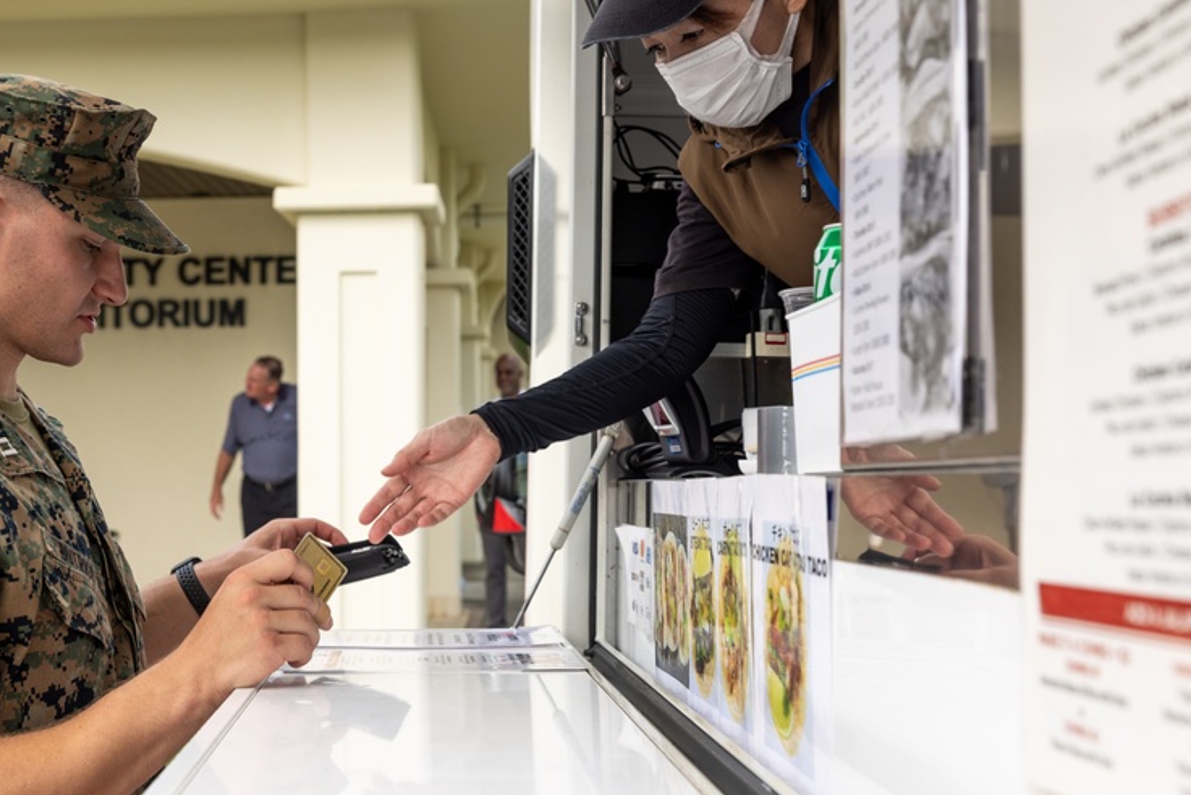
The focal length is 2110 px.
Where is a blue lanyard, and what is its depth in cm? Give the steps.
Location: (814, 157)
Endpoints: (814, 89), (832, 209)
Apparent size = √((832 - 814)² + (209 - 89)²) = 121 px
Physical size ≈ 11.2 cm
Distance = focal length × physical size / apparent size = 2110 × 11.2 / 121 = 195.3 cm
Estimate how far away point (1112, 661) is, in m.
1.096
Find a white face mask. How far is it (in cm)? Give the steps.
Location: (733, 75)
Endpoints: (680, 106), (796, 33)
Apparent size = √((796 - 680)² + (106 - 33)²) = 137 px
Physical size ≈ 13.3 cm
Distance = focal length × physical size / apparent size = 2110 × 13.3 / 137 = 204.8 cm
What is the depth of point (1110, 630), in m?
1.097
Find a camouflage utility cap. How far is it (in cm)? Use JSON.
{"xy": [54, 148], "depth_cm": 203.5}
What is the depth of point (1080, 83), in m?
1.117
